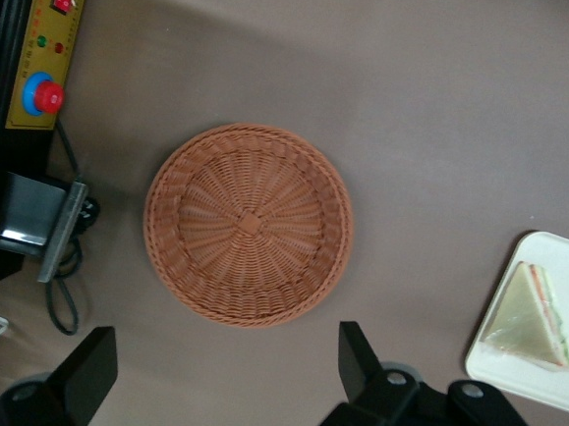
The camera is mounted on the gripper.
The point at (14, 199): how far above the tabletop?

3.0 inches

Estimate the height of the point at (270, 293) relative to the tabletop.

0.9 inches

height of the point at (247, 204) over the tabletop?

0.7 inches

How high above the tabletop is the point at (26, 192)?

2.8 inches

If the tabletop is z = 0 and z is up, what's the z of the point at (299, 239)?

0.6 inches

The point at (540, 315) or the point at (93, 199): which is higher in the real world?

the point at (540, 315)

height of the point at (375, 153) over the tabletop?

0.0 inches

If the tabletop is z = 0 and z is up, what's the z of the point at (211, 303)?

1.7 inches

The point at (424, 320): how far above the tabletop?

0.0 inches

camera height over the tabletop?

22.5 inches

